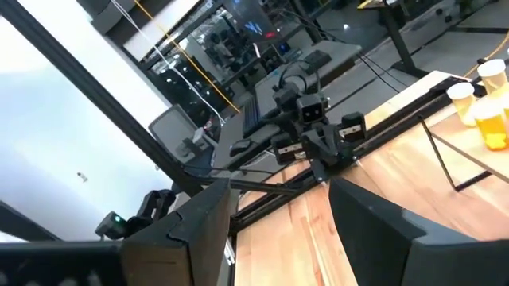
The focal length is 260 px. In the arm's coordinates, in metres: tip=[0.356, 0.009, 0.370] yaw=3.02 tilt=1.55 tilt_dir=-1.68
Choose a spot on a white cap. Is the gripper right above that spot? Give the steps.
White cap: pixel (462, 90)
Spot straight below the gripper: below the image
Offset right in the image ≈ 0.210 m
Offset up in the image ≈ 0.253 m
Image right, in the arm's axes = (cos(yaw), sin(yaw)) = (cos(3.02), sin(3.02)) = (-0.993, 0.121)
Image up, in the arm's axes = (-sin(yaw), cos(yaw)) = (-0.121, -0.993)
Move = offset right * image right + offset up * image up = 0.210 * (-0.993, 0.121) + 0.253 * (-0.121, -0.993) = (-0.239, -0.226) m
Goal = tip + move = (0.356, 0.009) + (-0.239, -0.226) = (0.117, -0.217) m
Distance to move = sqrt((-0.239)^2 + (-0.226)^2) = 0.329 m
Lined up (within 0.02 m)? 0.329 >= 0.02, so no
